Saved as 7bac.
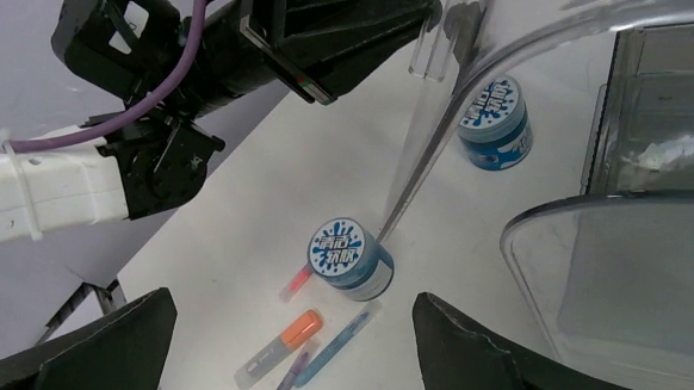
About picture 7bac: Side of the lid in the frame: right.
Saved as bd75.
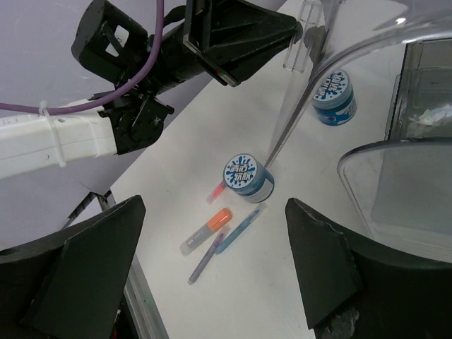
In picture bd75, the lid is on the right.
